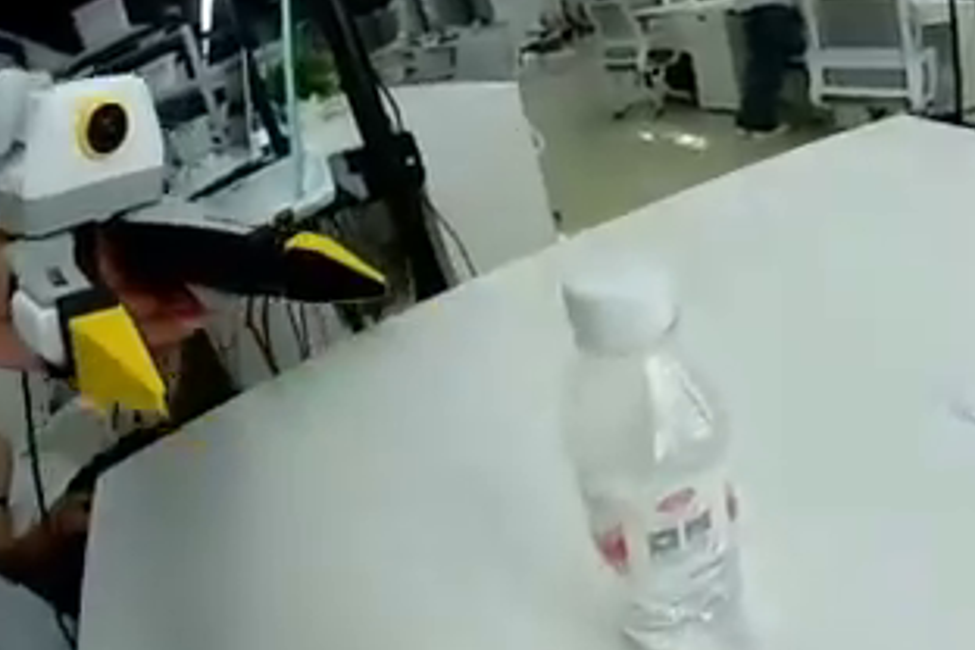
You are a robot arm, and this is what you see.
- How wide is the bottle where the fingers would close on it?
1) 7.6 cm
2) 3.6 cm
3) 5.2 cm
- 3) 5.2 cm
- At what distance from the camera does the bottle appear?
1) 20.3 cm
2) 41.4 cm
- 1) 20.3 cm
